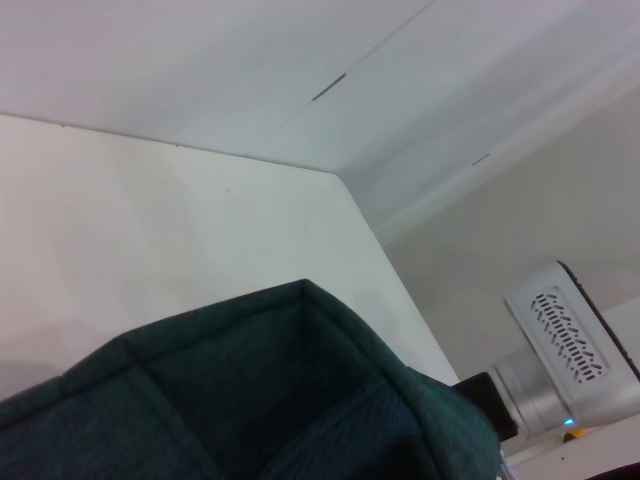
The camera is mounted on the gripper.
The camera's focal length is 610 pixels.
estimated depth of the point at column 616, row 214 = 153.2 centimetres
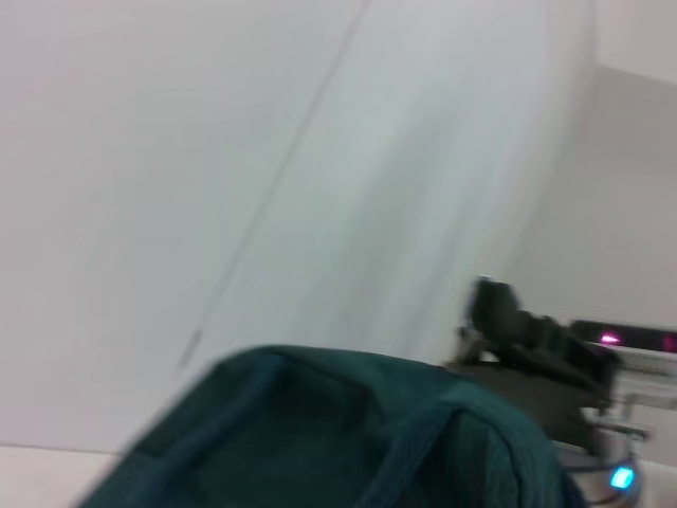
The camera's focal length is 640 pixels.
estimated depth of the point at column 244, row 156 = 65.6 centimetres
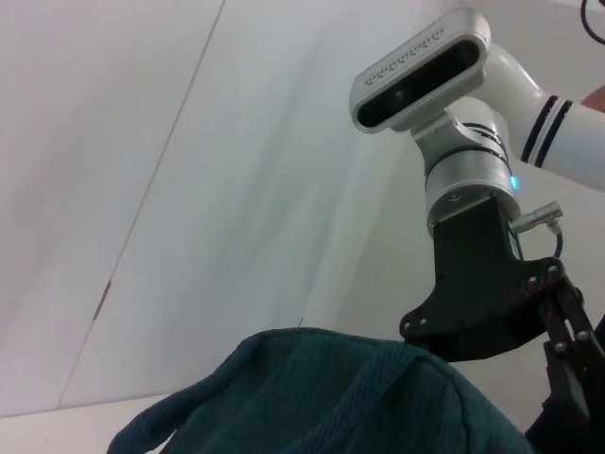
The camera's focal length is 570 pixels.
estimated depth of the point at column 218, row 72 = 68.5 centimetres
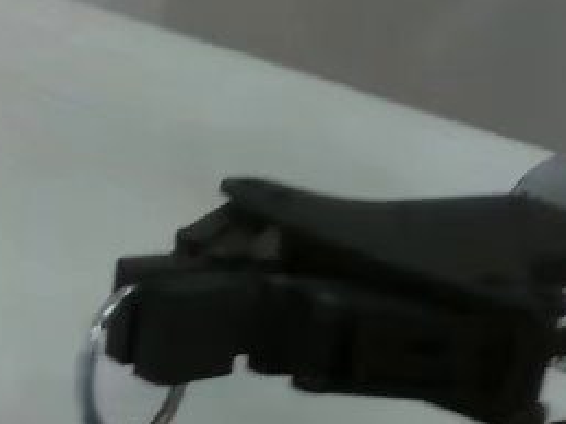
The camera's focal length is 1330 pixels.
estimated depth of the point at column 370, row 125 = 73.1 centimetres
